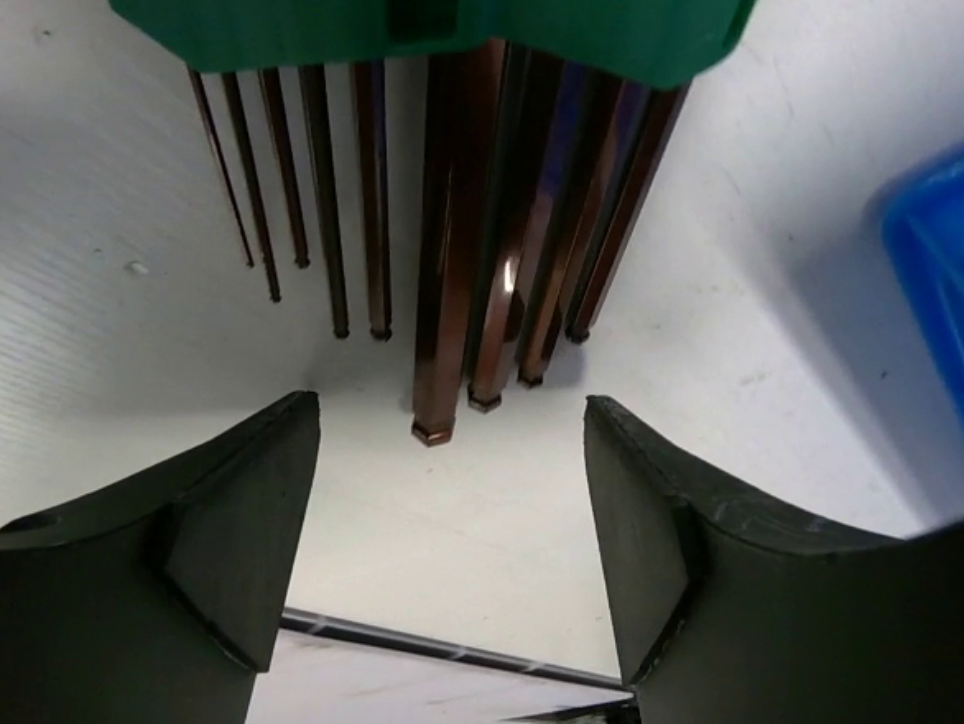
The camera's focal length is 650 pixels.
So is the blocky green moulded holder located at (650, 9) left of the fingers, or right of them? Tell me briefly.
Right, as far as I can tell.

Is the arm lined up on the blue tray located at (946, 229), give or take 4 cm?
no

From this vantage point, how far off is the blue tray (cm)? Answer in a sentence.
The camera is 11.1 cm from the blue tray.

